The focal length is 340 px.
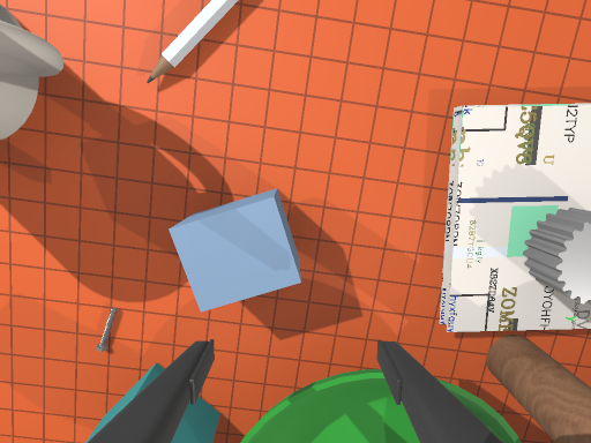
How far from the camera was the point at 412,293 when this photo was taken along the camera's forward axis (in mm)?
192

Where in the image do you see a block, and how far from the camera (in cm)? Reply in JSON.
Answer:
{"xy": [238, 250], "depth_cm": 14.7}

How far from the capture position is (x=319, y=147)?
0.17 m

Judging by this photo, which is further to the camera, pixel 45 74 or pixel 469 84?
pixel 469 84

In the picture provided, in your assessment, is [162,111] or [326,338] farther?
[326,338]

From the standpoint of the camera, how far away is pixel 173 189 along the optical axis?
0.586ft

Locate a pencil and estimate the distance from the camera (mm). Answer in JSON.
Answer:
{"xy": [191, 36], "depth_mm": 157}

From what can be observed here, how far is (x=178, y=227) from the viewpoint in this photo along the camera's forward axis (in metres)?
0.14

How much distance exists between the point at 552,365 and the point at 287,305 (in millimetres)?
134

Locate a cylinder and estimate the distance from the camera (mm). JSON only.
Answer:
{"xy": [543, 388], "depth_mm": 160}

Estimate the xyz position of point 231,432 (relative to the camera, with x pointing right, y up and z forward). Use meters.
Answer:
(-0.039, -0.127, 0.207)

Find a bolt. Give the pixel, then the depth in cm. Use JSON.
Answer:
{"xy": [106, 331], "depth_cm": 18.9}

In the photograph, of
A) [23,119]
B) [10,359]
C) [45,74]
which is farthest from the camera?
[10,359]

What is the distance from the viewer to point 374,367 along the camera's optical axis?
0.656ft

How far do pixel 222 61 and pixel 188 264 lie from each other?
0.10 metres

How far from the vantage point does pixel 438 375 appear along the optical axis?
0.20 metres

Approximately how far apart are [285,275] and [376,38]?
121 mm

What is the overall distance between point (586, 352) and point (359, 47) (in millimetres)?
215

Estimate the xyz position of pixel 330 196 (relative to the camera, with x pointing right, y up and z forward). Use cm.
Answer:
(1.8, 1.3, 18.0)

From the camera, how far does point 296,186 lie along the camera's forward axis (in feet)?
0.59

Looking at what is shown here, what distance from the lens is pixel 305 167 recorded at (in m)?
0.18

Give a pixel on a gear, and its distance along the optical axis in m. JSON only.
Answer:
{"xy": [562, 253], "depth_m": 0.154}
